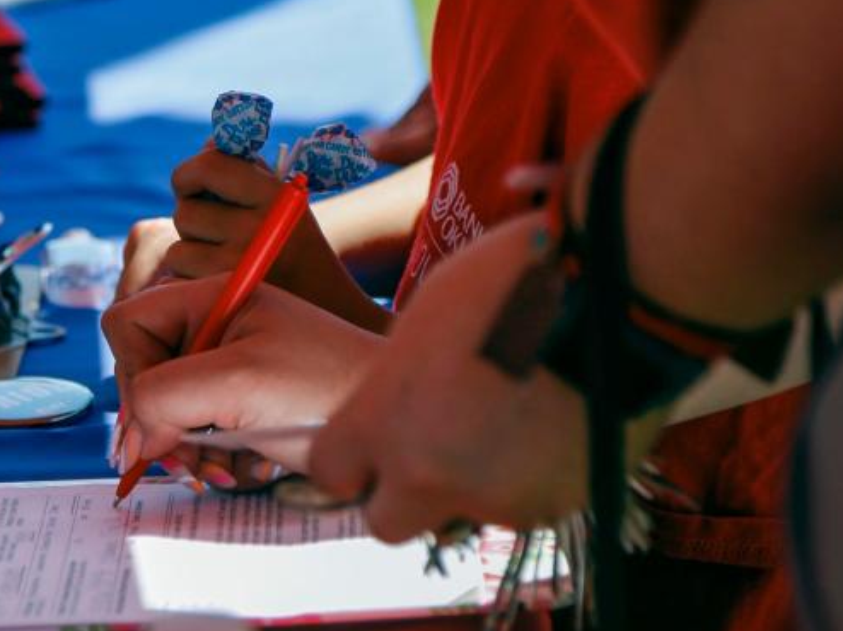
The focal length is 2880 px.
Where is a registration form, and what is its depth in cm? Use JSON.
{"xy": [16, 563], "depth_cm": 92.9}
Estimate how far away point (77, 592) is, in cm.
90.4
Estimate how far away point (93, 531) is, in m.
0.957
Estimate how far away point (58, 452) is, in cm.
105.1
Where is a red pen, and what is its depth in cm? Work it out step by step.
Position in the image: (239, 287)
Edges: (113, 502), (304, 174)
Span in the image = √((304 - 113)² + (502 - 174)²) = 380 px
True span ≈ 13.0 cm
Distance from the camera = focal length × true span / span in the image = 2880 × 13.0 / 380 = 98.5 cm
